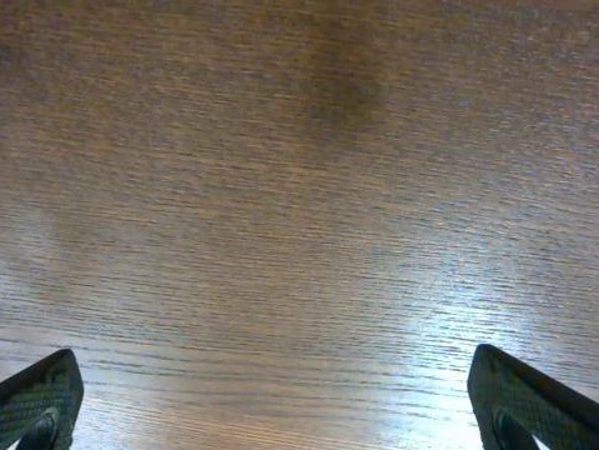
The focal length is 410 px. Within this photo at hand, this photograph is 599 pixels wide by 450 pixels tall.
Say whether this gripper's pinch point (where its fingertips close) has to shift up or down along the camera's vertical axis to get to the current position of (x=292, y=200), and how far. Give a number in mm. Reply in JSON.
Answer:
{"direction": "up", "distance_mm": 42}

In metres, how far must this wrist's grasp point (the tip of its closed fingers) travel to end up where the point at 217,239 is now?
0.060

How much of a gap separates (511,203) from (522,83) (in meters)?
0.037

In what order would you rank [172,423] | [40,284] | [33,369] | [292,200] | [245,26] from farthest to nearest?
[172,423]
[40,284]
[292,200]
[245,26]
[33,369]

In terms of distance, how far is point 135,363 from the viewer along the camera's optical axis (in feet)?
0.564

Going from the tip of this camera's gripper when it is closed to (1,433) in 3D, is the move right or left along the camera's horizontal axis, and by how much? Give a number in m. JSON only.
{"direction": "left", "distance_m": 0.045}

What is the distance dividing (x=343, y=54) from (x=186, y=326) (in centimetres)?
11.6

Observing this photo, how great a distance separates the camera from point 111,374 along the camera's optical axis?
17.6 cm

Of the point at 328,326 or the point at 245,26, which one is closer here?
the point at 245,26

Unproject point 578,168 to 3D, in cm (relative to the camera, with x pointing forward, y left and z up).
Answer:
(12.6, -8.4, 1.7)

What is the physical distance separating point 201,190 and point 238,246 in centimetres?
2.4

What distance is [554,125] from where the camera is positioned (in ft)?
0.398

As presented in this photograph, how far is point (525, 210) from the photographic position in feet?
0.436

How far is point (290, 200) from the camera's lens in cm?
13.5

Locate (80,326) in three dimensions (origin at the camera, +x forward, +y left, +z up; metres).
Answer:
(0.164, 0.092, -0.043)

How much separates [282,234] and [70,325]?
0.101 m

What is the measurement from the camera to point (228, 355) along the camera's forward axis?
0.547 ft

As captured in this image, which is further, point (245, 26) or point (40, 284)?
point (40, 284)

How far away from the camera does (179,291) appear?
0.154 meters

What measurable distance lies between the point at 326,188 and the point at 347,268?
0.031 meters

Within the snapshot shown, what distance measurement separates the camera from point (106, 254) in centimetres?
14.8

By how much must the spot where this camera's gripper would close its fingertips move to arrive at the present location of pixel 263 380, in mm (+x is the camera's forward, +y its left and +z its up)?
(77, 9, -32)

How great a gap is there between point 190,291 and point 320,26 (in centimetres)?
10.2

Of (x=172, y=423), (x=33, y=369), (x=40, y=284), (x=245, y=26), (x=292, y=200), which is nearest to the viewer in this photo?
(x=33, y=369)

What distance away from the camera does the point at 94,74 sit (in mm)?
120

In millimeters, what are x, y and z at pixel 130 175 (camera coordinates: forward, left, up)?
(134, 57, 17)

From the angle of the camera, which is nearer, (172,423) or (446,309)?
(446,309)
